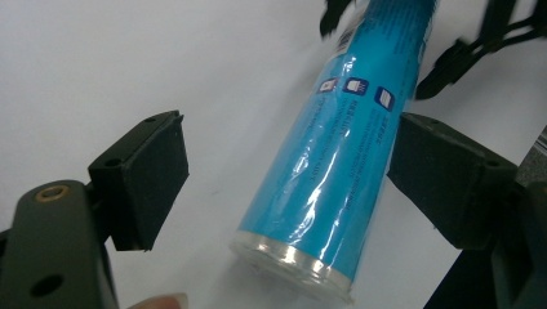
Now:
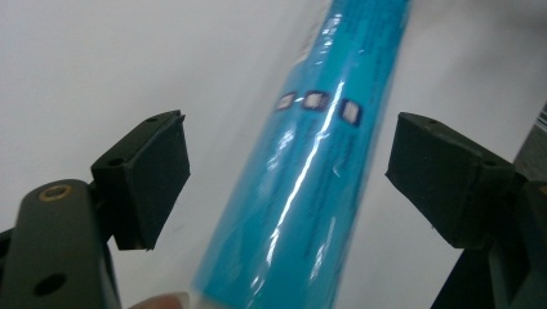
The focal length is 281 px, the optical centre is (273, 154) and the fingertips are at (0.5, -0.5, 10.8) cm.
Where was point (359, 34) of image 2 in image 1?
[393, 36]
